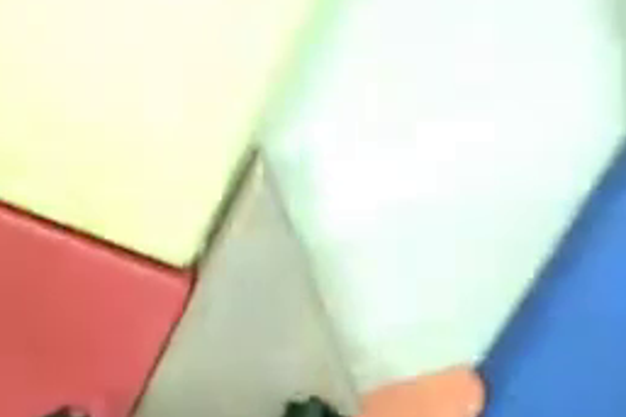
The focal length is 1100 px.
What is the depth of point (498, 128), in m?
0.120
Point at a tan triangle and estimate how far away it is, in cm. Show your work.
Location: (249, 347)
Edge pixels: (177, 326), (352, 407)
Span in the image = √((352 − 177)² + (407 − 326)²) = 193 px
Real span ≈ 2.4 cm
Distance = focal length × real span / span in the image = 1100 × 2.4 / 193 = 13.7 cm
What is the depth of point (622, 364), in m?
0.133
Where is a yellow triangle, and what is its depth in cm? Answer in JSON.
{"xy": [45, 6], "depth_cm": 11.4}
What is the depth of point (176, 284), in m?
0.129
